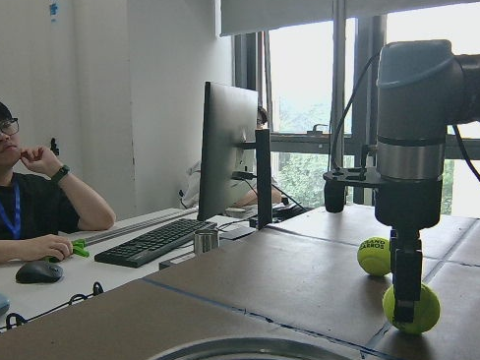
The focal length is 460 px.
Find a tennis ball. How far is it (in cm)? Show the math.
Pixel: (374, 251)
Edge pixels: (373, 237), (373, 274)
Size in pixels = 274 - 237 = 37 px
True size ≈ 6.2 cm
Depth = focal length × true size / size in pixels = 460 × 6.2 / 37 = 77.1 cm
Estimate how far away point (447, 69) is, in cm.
46.5
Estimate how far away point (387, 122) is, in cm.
49.9
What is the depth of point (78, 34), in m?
2.439
